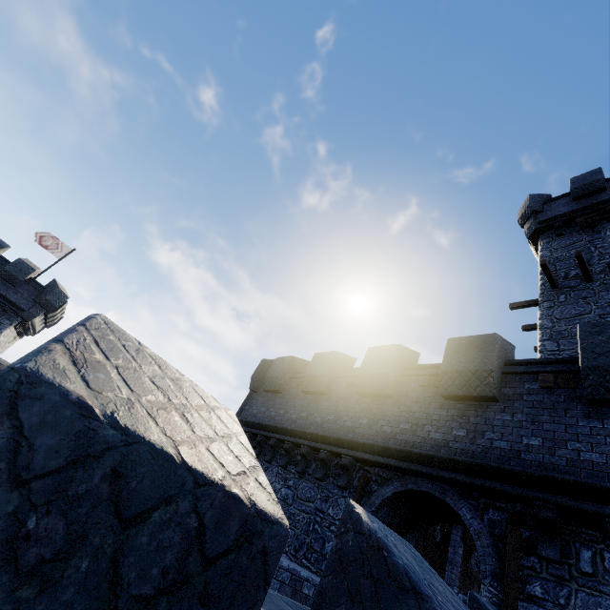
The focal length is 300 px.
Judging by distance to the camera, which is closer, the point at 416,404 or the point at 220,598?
the point at 220,598

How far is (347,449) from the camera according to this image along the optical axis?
958cm

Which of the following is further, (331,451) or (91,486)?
(331,451)

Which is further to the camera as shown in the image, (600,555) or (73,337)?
(600,555)

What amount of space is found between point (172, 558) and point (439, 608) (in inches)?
88.8

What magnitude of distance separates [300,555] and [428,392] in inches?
229

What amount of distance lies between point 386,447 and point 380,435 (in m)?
0.48

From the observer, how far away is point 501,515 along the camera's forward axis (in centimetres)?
626

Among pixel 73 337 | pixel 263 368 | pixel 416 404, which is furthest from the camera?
pixel 263 368

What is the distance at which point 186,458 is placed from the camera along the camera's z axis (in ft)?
4.11

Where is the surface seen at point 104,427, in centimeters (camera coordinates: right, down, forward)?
(-70, 43, 107)

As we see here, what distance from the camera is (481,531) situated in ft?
20.4

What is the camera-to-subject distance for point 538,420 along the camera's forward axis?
6.57 m

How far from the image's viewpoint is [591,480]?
5.35m

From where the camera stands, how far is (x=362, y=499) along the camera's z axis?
27.7 feet

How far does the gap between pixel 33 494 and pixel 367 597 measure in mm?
2771

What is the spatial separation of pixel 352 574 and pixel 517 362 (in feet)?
23.6

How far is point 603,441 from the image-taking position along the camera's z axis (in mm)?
5645

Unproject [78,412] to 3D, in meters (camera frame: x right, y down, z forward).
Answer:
(-0.76, 0.36, 1.03)

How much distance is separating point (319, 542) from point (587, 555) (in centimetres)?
593

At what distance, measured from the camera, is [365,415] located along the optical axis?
9867mm

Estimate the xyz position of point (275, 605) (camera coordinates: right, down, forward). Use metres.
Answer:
(-0.23, 2.36, 2.39)

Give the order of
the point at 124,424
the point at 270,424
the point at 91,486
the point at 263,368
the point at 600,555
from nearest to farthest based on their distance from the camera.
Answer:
the point at 91,486 < the point at 124,424 < the point at 600,555 < the point at 270,424 < the point at 263,368
